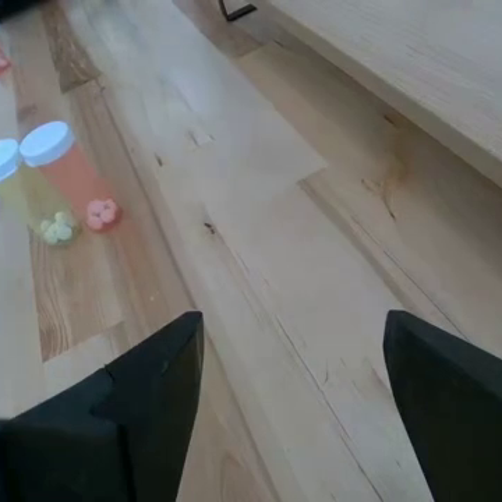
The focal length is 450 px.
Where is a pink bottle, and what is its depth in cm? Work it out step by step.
Position in the image: (52, 154)
Endpoints: (34, 130), (117, 220)
Size in the image = √((117 - 34)² + (220 - 130)²) = 122 px
Actual size ≈ 6.4 cm
Distance from the camera = focal length × actual size / size in the image = 450 × 6.4 / 122 = 23.6 cm
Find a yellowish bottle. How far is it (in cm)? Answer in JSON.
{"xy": [21, 187], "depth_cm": 23.8}
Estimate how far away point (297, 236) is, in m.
0.224
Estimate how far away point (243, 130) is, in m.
0.291
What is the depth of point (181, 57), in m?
0.376
